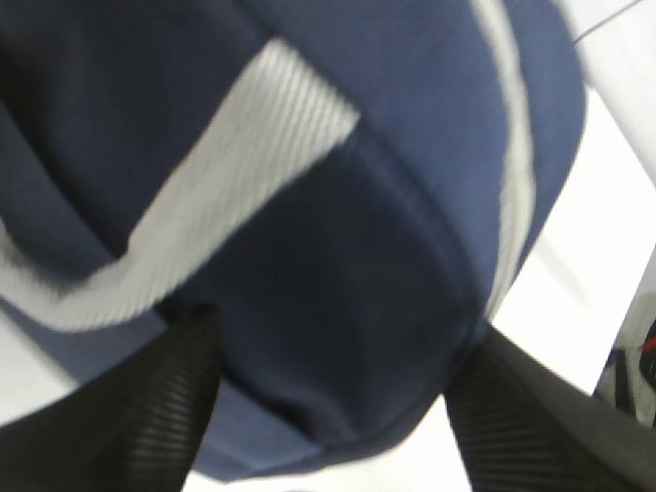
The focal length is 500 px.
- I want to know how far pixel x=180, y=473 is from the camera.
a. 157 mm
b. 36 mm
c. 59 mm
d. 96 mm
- d. 96 mm
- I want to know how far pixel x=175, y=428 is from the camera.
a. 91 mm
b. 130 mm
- a. 91 mm
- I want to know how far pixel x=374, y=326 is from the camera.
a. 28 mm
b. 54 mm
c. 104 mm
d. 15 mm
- c. 104 mm
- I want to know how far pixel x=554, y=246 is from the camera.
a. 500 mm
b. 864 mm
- a. 500 mm
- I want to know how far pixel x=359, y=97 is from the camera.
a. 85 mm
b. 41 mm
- a. 85 mm
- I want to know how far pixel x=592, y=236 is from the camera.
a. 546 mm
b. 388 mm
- a. 546 mm
